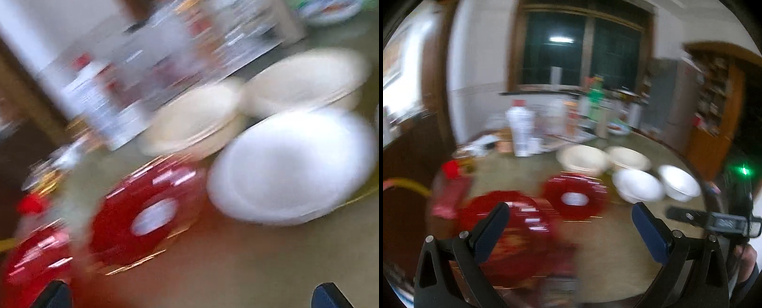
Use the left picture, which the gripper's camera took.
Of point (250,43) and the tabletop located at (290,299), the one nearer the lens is the tabletop located at (290,299).
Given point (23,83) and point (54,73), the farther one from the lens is point (54,73).
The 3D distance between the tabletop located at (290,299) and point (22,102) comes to 175 cm.
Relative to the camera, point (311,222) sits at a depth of 26 cm.
